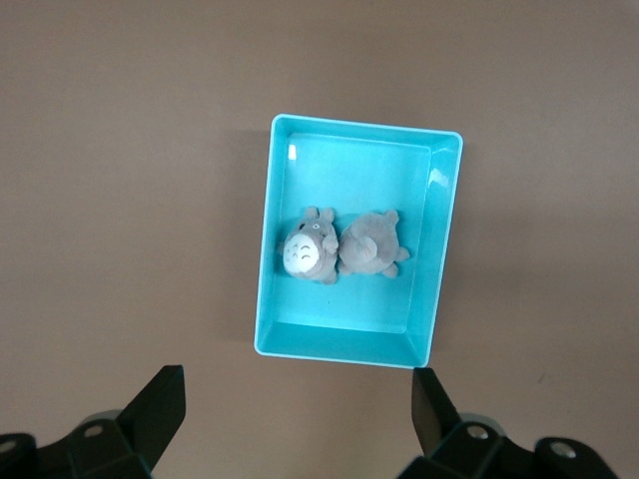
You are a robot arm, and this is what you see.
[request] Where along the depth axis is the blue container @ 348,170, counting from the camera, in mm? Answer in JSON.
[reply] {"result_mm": 590}
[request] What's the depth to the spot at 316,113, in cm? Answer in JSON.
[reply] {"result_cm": 57.6}
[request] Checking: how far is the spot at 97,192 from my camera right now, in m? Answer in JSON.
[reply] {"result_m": 0.592}
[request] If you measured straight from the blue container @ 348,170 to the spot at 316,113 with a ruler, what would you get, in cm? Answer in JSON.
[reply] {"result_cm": 9.7}
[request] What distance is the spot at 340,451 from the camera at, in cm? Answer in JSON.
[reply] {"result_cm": 66.9}
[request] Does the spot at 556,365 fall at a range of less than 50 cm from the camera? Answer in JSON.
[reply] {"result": false}
